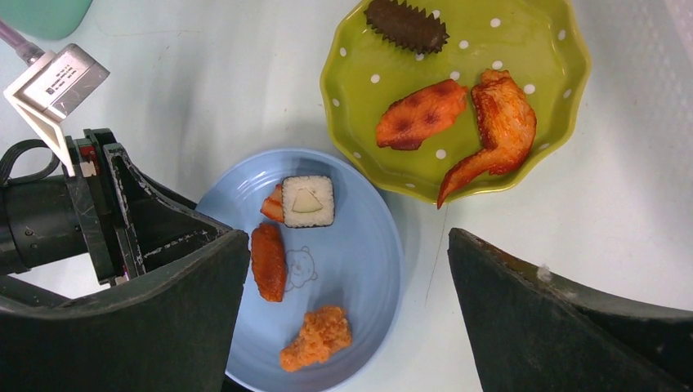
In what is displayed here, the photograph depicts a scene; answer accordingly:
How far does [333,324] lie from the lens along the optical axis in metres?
0.28

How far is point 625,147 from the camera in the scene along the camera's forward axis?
244mm

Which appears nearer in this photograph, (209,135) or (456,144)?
(456,144)

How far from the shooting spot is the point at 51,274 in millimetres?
395

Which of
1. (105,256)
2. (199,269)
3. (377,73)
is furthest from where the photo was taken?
(377,73)

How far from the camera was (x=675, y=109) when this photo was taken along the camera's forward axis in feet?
0.78

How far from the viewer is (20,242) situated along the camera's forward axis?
211 millimetres

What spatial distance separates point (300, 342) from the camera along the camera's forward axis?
0.28 meters

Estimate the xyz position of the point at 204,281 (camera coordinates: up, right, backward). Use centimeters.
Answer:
(-2.5, -4.3, -10.4)

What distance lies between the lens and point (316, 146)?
0.32 meters

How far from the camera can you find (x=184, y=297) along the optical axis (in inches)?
3.60

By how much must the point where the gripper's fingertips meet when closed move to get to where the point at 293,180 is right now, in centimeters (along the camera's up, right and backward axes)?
(3.1, -4.5, -13.7)

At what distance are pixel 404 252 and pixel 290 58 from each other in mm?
208

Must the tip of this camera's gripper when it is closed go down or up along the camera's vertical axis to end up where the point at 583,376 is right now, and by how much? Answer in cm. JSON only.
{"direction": "down", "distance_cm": 1.7}

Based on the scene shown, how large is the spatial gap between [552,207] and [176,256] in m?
0.27

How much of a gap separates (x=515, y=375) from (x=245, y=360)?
266 mm

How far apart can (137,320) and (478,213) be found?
24.4 centimetres

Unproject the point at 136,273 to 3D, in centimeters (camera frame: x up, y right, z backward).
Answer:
(-4.9, -13.8, -22.5)

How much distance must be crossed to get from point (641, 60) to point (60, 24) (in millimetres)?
579

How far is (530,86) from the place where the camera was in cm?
25.8

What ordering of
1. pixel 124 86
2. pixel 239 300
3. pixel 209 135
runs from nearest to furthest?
pixel 239 300 → pixel 209 135 → pixel 124 86

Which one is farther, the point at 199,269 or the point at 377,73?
the point at 377,73

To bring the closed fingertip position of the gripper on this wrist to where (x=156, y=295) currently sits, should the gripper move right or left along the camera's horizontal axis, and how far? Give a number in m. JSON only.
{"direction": "left", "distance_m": 0.044}

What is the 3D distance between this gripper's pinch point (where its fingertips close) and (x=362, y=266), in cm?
14.7

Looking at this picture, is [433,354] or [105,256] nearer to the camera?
[105,256]

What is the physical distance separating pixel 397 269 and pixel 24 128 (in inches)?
19.25

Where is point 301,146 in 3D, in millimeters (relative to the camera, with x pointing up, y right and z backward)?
(46, -43, -318)
